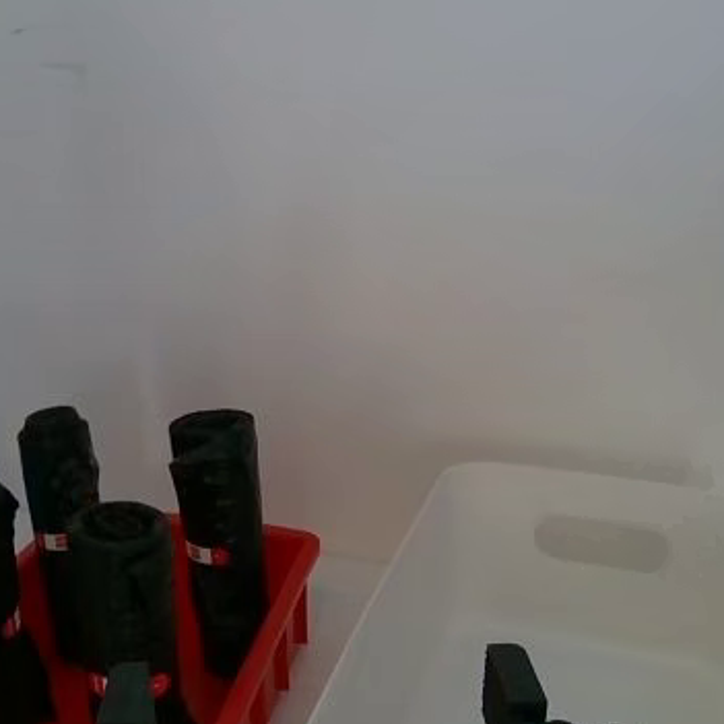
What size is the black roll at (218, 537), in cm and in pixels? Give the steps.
Real span ≈ 16.0 cm
Edges: (210, 412), (228, 677)
Span in pixels = √((228 - 210)² + (677 - 412)²) = 266 px
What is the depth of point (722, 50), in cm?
44.5
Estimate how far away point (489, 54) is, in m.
0.479
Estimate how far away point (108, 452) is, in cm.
66.3
